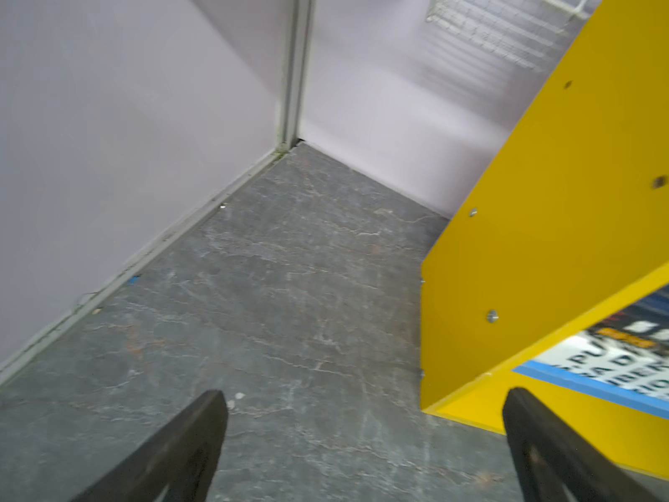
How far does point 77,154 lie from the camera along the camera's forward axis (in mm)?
264

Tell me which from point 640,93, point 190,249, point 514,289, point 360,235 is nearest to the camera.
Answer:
point 640,93

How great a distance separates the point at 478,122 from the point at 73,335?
0.57 metres

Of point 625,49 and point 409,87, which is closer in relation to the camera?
point 625,49

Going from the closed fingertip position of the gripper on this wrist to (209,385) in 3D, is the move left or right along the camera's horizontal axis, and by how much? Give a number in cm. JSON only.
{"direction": "left", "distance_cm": 12.6}

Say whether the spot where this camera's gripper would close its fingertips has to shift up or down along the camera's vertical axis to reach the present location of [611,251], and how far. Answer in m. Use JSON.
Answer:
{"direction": "up", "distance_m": 0.050}

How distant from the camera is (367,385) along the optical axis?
309 millimetres

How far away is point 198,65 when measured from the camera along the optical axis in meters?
0.35

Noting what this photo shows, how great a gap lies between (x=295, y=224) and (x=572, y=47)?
35.3cm

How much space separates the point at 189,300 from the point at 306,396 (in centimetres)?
16.2

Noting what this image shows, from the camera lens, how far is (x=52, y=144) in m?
0.24

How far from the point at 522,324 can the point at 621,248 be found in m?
0.07

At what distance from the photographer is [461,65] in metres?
0.40

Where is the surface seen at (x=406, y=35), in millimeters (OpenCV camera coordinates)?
(109, -303, 411)

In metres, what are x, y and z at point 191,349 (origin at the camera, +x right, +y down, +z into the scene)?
(-0.142, 0.093, 0.299)

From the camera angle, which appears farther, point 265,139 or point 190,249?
point 265,139

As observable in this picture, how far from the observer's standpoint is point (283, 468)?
254 mm

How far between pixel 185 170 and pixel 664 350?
0.50 metres

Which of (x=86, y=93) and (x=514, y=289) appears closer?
(x=514, y=289)

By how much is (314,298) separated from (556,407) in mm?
322

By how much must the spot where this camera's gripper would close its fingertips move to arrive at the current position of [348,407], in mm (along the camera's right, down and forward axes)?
(8, 101, 198)

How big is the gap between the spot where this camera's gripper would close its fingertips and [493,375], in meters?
0.17

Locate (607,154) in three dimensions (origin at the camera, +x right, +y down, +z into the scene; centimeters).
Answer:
(16.1, -5.3, 15.2)

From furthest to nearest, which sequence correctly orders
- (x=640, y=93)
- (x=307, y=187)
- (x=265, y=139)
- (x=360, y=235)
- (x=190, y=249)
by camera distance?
1. (x=265, y=139)
2. (x=307, y=187)
3. (x=360, y=235)
4. (x=190, y=249)
5. (x=640, y=93)

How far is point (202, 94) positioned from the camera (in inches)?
14.61

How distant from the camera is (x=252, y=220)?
419 millimetres

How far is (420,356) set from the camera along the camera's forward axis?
0.34 meters
